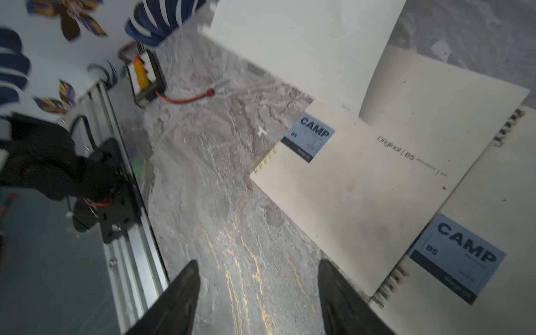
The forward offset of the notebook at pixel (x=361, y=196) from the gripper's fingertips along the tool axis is 128 mm.
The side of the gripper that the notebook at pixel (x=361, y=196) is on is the right.
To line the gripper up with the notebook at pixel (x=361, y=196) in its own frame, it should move 123 mm to the right and 47 mm down.
